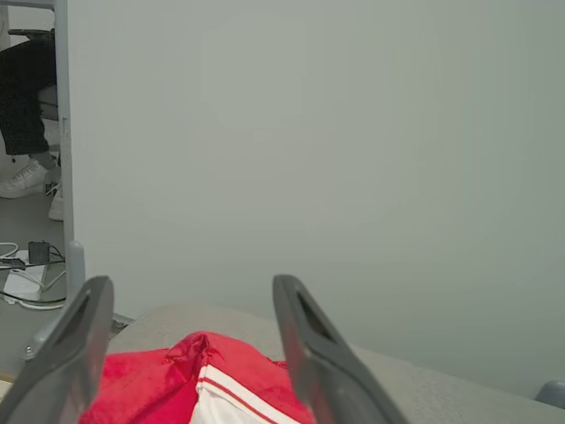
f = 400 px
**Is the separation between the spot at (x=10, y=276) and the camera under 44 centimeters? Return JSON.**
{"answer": false}

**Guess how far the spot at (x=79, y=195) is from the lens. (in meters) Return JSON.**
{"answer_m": 0.773}

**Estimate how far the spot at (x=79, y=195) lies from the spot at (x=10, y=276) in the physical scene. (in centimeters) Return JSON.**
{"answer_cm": 48.7}

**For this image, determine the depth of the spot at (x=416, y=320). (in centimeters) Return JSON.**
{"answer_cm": 73.7}

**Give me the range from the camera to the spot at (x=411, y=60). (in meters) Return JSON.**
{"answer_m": 0.615}

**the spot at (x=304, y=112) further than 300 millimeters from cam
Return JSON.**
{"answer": true}

